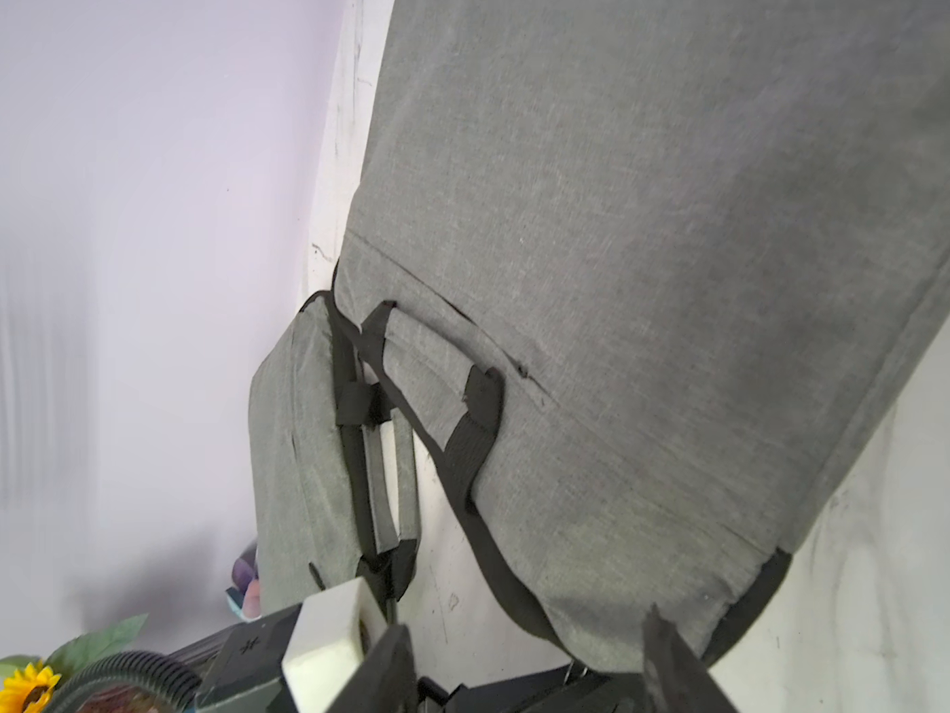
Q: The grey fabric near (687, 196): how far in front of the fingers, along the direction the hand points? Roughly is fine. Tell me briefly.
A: Approx. 11 cm.
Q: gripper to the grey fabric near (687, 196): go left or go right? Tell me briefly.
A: It's right for the grey fabric near (687, 196).
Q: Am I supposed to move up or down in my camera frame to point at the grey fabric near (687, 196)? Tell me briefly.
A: The answer is up.
